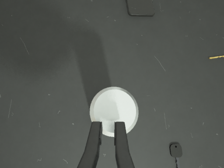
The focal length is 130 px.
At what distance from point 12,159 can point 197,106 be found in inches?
14.98

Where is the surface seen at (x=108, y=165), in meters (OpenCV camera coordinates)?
(-0.007, 0.149, 0.242)

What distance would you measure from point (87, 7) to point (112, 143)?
1.068 ft

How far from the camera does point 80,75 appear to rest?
28.2 centimetres

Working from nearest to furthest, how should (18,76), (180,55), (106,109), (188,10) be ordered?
1. (106,109)
2. (18,76)
3. (180,55)
4. (188,10)

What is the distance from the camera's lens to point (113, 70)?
0.296 meters

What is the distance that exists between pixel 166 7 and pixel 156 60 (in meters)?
0.174

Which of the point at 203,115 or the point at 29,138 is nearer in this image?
the point at 29,138

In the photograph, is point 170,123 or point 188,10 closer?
point 170,123

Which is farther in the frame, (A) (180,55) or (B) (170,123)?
(A) (180,55)

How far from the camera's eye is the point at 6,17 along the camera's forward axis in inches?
11.70

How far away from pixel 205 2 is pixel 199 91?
0.945 ft

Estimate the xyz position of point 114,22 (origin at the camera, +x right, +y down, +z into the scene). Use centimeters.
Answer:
(0.6, -15.6, 33.3)

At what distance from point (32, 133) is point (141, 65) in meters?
0.262

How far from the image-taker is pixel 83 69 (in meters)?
0.287

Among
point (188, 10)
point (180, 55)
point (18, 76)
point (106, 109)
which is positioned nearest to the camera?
point (106, 109)

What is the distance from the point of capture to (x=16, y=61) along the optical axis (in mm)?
273

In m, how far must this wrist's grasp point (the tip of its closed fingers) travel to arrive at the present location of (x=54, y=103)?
0.175

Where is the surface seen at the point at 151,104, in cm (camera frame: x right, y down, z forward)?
(8.6, 4.3, 28.6)

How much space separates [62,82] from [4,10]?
0.717 ft

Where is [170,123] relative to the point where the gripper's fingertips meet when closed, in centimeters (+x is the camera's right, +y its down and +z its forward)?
(12.7, 4.4, 15.6)

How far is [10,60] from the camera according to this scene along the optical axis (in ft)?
0.889

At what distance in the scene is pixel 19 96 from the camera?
25.5 cm

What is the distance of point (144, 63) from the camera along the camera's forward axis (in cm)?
31.2

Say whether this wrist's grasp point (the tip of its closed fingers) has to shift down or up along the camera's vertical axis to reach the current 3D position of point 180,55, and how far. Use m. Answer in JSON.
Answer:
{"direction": "up", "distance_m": 0.112}

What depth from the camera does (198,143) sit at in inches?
10.87

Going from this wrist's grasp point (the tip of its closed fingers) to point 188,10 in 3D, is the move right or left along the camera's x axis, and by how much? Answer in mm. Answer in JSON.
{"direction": "right", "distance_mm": 224}
